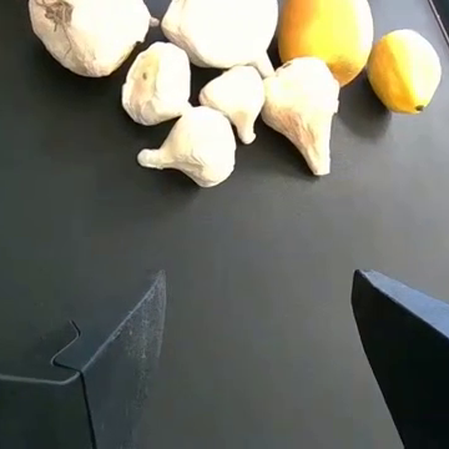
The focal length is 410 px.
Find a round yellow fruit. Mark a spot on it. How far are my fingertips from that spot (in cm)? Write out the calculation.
Where the fingertips would meet: at (271, 294), depth ≈ 10.9 cm
Round yellow fruit: at (326, 31), depth ≈ 23.6 cm
Ahead = object depth - fingertip depth = 23.6 - 10.9 = 12.7 cm
Right of the fingertips ≈ 4.4 cm
Down from the fingertips ≈ -13.1 cm
Distance = √(ahead² + right² + down²) = √(12.7² + 4.4² + (-13.1)²) = 18.8 cm
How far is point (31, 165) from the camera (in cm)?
15.6
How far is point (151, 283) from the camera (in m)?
0.095
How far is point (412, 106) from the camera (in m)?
0.303
